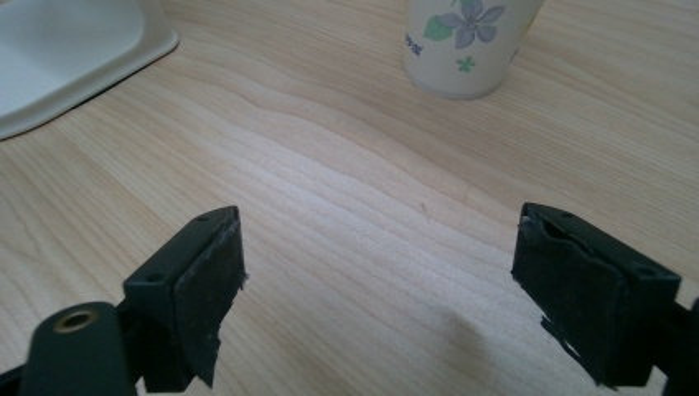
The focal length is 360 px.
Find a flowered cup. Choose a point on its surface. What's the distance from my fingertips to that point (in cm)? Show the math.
Where the fingertips would meet: pixel (377, 218), depth ≈ 11.2 cm
Flowered cup: pixel (464, 35), depth ≈ 15.0 cm
Forward = object depth − fingertip depth = 15.0 − 11.2 = 3.8 cm
Right of the fingertips ≈ 4.0 cm
Down from the fingertips ≈ -7.5 cm
Distance = √(forward² + right² + down²) = √(3.8² + 4.0² + (-7.5)²) = 9.3 cm
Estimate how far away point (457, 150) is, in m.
0.161
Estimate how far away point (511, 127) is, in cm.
16.9
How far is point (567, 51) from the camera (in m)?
0.204
